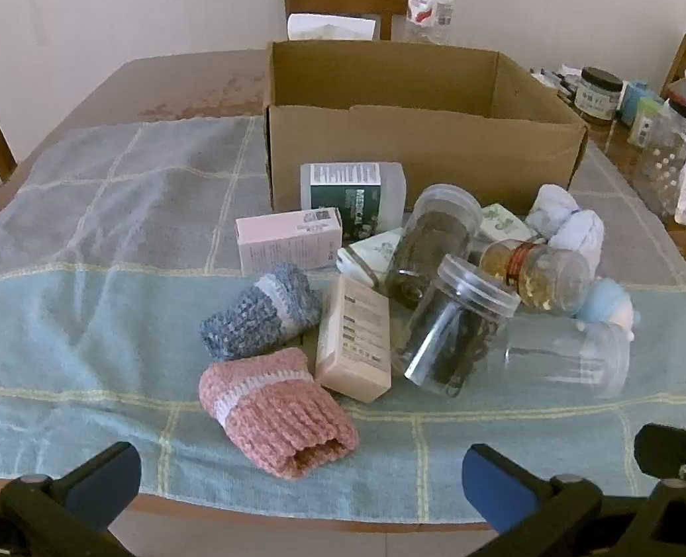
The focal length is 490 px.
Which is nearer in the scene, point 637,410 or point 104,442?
point 104,442

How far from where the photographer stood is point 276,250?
36.6 centimetres

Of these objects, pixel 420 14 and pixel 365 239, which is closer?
pixel 365 239

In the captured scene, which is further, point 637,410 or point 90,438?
point 637,410

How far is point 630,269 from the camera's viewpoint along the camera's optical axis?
0.415 metres

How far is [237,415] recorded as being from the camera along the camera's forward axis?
249mm

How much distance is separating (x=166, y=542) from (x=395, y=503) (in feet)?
2.204

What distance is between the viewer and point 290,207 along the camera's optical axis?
435mm

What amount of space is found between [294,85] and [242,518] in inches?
18.80

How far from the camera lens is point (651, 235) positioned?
0.463m

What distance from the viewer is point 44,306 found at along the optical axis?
1.119 feet

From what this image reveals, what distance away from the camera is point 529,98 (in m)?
0.499

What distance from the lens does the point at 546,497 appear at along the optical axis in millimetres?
90

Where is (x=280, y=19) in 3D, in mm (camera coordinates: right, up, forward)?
(-161, 736, 1252)

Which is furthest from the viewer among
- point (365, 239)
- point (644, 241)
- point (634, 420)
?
point (644, 241)

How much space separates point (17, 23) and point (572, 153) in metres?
1.565

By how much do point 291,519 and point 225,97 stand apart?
1.926 feet

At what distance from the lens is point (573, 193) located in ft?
1.664

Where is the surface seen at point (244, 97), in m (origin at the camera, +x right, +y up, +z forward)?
(-0.135, 0.259, 0.658)

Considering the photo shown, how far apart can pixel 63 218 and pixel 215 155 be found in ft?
0.581

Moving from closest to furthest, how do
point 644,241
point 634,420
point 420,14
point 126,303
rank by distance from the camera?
1. point 634,420
2. point 126,303
3. point 644,241
4. point 420,14

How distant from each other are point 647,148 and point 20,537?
65.8cm

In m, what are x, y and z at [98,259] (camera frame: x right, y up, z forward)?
(-0.205, 0.020, 0.381)
